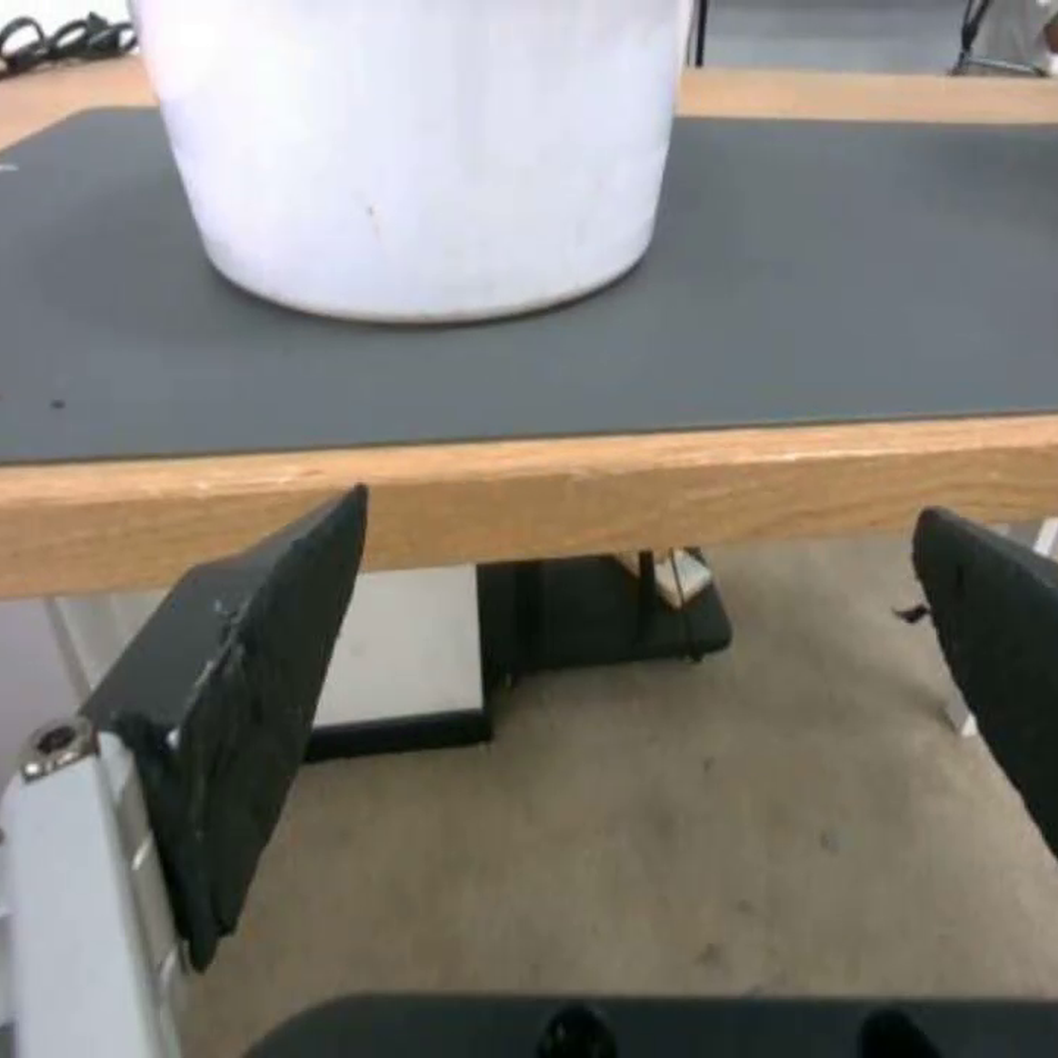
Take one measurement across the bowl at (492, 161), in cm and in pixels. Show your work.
Real size: about 17.9 cm
Edges: (175, 161), (666, 161)
Apparent size = 666 - 175 = 491 px
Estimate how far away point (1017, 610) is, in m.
0.099
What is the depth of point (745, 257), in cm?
32.3
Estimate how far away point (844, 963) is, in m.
0.906
